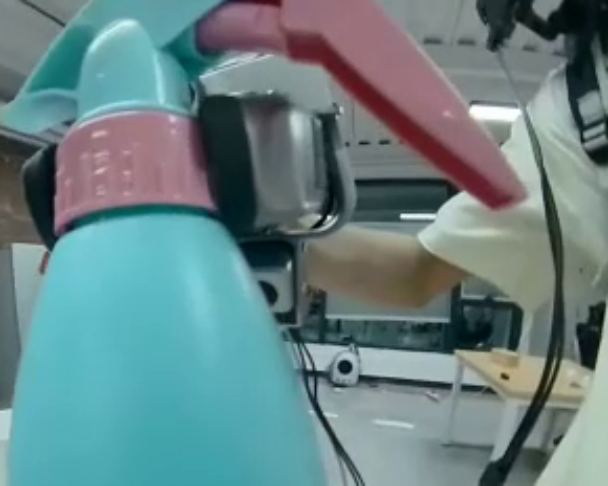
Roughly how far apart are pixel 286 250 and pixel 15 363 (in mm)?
2187

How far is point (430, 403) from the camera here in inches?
136.56

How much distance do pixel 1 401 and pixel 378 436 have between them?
3113 millimetres

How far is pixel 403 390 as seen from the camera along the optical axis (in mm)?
3915

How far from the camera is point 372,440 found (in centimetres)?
240.4

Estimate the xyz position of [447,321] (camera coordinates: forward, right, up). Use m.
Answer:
(4.515, 2.034, -0.972)

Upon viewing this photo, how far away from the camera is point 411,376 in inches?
169.26

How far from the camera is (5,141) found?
1904 millimetres

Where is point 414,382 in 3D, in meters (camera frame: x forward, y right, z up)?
(4.280, 1.616, -1.792)

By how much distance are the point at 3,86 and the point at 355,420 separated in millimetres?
4249

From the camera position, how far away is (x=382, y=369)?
436.6cm

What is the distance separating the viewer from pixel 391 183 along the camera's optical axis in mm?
5258

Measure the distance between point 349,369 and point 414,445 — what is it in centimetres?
155.9

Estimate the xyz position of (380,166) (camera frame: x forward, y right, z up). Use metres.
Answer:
(5.054, 1.122, 1.119)

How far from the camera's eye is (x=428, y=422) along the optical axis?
2.898m

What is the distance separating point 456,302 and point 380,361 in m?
1.314

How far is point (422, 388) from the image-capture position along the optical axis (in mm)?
4064
